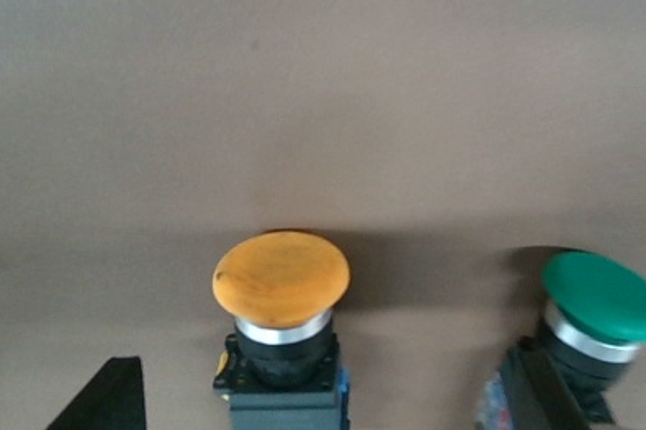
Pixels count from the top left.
10 centimeters of clearance, enough for the yellow-capped button at column 275, row 278?
[1] No
[2] Yes

2

What's the z-distance of the green-capped button at column 599, row 293 from the camera?
[1] 31.0 centimeters
[2] 51.6 centimeters
[3] 18.6 centimeters

3

